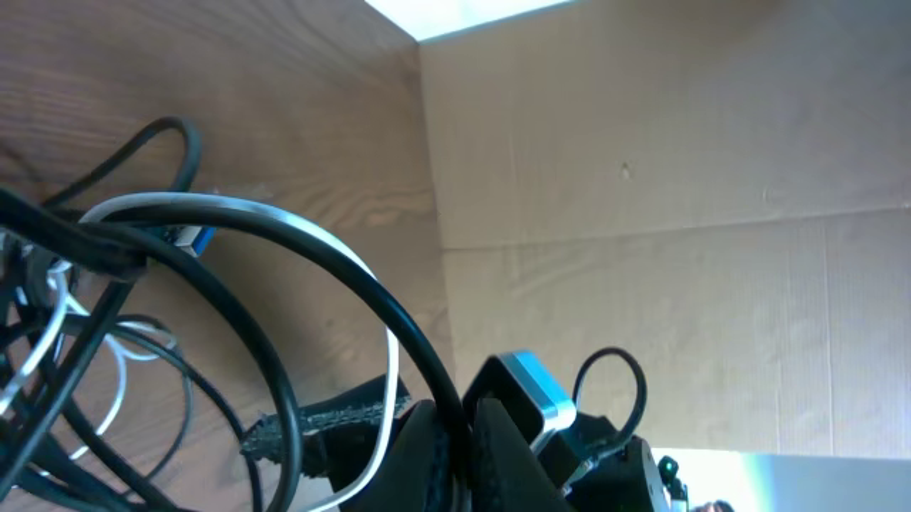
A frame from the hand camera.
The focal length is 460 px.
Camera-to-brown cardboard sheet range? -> Its depth is about 74.9 cm.
